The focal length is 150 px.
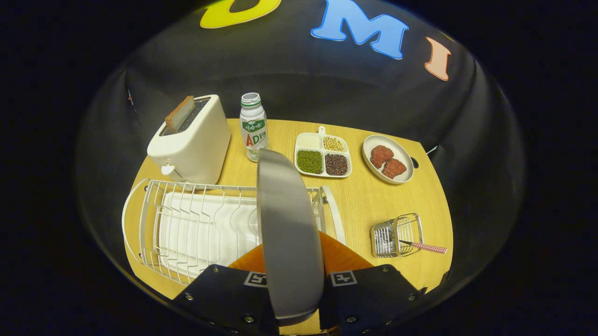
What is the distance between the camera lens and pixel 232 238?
26.1cm

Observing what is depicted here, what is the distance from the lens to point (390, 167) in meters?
0.43

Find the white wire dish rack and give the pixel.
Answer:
(186, 224)

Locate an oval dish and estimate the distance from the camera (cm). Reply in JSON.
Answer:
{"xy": [387, 158], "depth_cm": 45.0}

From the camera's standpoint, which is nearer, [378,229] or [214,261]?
[214,261]

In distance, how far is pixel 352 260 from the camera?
83 millimetres

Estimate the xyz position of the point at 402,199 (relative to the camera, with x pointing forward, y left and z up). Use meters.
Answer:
(0.390, -0.298, -0.086)

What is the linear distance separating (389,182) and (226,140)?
49.0cm

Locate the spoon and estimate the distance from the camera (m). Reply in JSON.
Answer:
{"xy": [422, 246], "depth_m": 0.204}

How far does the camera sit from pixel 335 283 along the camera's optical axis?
57mm

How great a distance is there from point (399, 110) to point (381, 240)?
614mm

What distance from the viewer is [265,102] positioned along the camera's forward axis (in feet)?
1.62

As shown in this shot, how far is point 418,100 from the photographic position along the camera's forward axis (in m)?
0.46

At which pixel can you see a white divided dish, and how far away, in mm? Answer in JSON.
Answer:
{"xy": [323, 157], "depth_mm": 410}

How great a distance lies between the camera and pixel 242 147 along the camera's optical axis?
16.32 inches

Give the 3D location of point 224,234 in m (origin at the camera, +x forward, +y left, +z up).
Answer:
(0.261, 0.162, -0.143)

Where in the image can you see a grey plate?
(288, 233)

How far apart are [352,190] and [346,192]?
0.02 metres

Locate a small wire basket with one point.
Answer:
(397, 235)

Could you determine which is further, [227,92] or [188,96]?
[227,92]

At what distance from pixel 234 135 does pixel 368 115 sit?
53.7 cm

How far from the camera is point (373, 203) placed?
14.57 inches

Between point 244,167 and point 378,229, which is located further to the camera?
point 244,167
